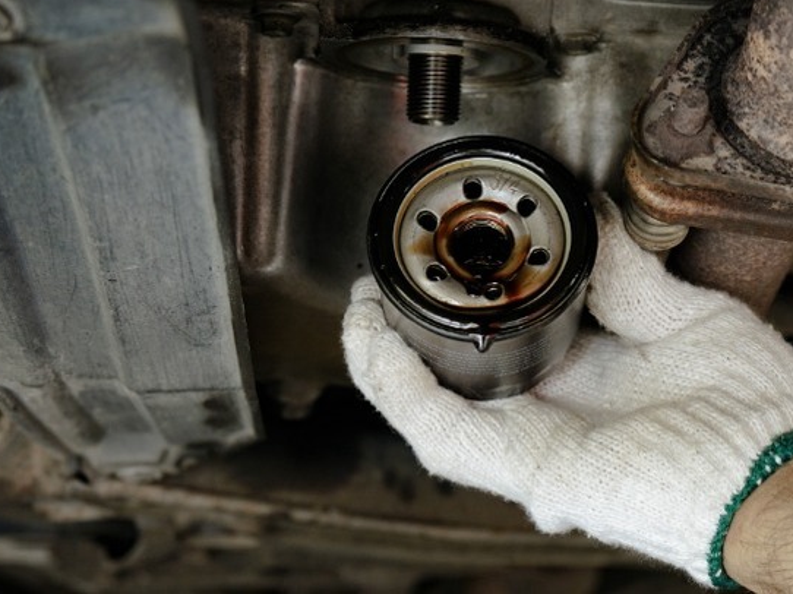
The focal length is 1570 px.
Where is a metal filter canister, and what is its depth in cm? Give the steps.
Pixel: (483, 262)
Endpoints: (465, 139), (501, 397)
Span in pixels = sqrt((501 - 465)^2 + (397 - 139)^2) = 260 px
True span ≈ 8.4 cm
Distance from the camera = focal length * true span / span in pixels = 1570 * 8.4 / 260 = 50.7 cm
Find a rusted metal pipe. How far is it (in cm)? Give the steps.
Pixel: (735, 265)
Endpoints: (670, 253), (787, 272)
Span in pixels = sqrt((787 - 670)^2 + (272 - 253)^2) = 119 px
True span ≈ 4.1 cm
Distance from the camera = focal length * true span / span in pixels = 1570 * 4.1 / 119 = 54.1 cm
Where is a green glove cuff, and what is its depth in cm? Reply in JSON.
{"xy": [764, 471], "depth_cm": 49.5}
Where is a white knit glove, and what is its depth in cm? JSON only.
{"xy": [616, 411], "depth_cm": 54.8}
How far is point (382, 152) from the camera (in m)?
0.56
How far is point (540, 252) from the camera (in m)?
0.51
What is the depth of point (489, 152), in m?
0.51
